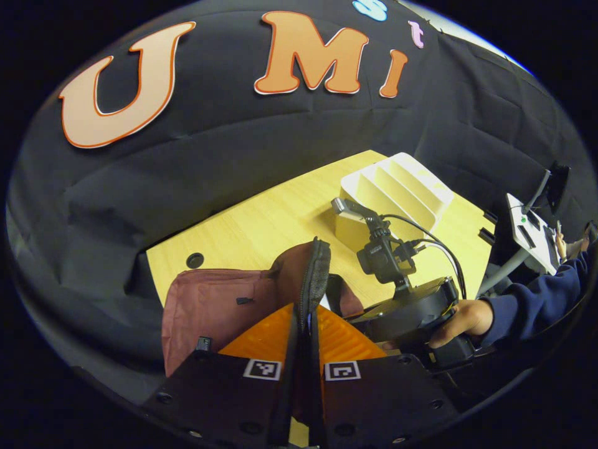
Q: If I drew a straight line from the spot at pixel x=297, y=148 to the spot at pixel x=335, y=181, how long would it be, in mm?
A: around 239mm
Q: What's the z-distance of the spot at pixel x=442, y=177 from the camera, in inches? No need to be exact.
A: around 41in
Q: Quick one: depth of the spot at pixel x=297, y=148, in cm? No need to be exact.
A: around 61cm
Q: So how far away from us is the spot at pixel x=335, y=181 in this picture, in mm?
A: around 774mm
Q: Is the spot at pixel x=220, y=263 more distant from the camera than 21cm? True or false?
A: true
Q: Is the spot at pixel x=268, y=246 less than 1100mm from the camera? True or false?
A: true
